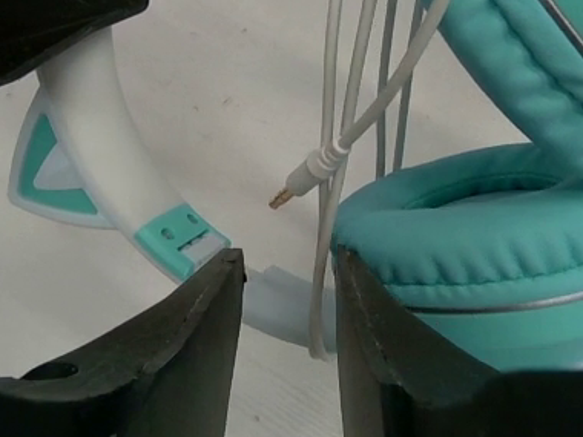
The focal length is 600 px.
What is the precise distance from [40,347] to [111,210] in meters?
0.187

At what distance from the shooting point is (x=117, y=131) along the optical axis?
20.6 centimetres

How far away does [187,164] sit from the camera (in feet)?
1.142

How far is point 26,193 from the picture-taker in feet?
0.704

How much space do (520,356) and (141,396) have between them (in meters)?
0.079

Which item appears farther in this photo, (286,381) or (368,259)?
(286,381)

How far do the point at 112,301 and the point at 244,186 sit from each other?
0.323ft

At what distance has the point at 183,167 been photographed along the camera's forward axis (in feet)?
1.143

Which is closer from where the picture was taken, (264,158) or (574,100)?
(574,100)

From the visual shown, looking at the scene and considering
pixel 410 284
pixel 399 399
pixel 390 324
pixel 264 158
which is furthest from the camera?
pixel 264 158

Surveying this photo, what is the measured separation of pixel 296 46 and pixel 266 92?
33 millimetres

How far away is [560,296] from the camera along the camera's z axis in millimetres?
111

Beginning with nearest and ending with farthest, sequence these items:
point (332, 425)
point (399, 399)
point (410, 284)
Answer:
point (399, 399) < point (410, 284) < point (332, 425)

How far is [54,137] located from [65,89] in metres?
0.018

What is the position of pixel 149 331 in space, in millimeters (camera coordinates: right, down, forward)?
(-22, 17, 93)

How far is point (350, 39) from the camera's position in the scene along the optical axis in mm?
342

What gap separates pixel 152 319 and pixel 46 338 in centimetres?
28.0

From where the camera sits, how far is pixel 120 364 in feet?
0.261

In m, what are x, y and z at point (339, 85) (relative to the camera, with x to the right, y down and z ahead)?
(0.027, -0.075, 0.337)

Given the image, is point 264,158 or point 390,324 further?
point 264,158

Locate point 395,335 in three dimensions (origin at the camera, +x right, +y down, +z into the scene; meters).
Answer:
(0.016, 0.018, 0.092)

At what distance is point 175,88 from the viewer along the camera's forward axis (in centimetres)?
35.8

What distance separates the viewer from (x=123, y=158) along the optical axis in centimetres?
20.5
